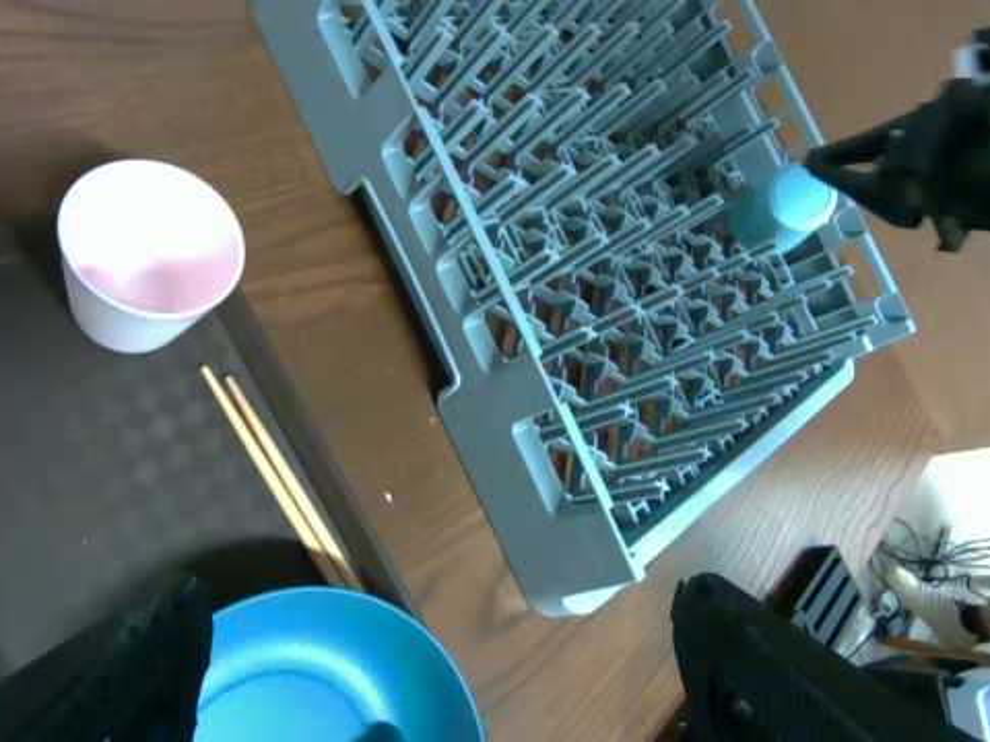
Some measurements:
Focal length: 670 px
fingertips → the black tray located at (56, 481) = 29 cm
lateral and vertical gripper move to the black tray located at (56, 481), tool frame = 19 cm to the left, 12 cm down
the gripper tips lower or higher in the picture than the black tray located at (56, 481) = lower
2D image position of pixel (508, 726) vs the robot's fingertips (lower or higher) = lower
